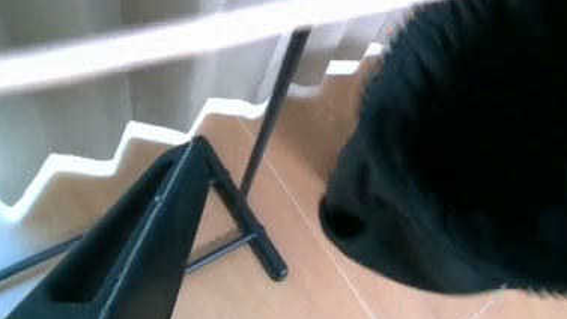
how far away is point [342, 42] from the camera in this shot 115.8 cm
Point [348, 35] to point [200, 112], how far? 39.1 cm
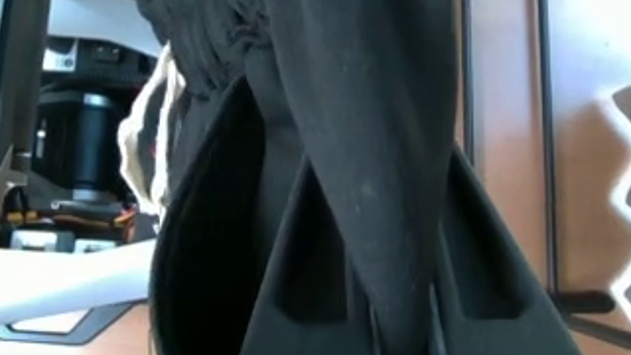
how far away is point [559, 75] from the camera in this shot 129.3 cm
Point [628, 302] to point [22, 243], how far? 112.4 cm
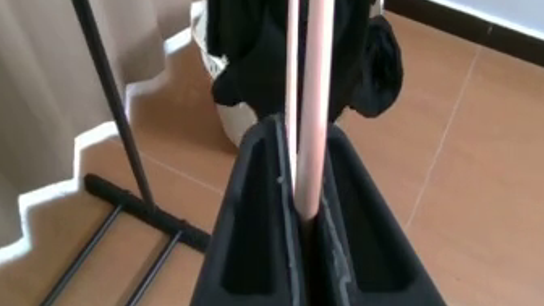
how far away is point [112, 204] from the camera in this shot 134.9 cm
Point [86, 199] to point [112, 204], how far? 7.4 cm
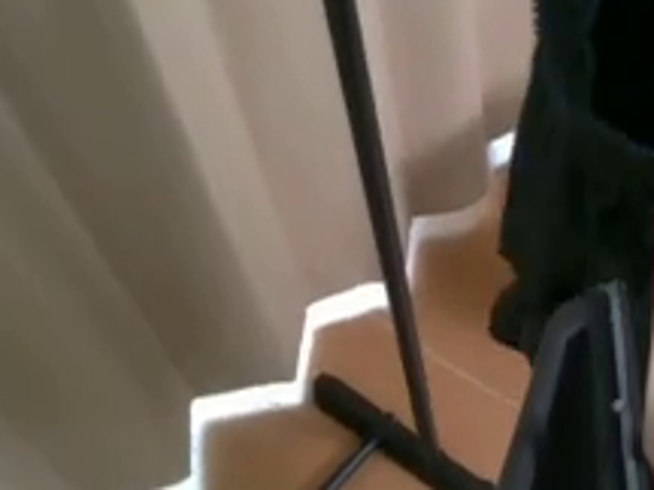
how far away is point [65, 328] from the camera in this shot 103.7 cm
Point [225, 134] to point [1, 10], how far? 25.1 cm
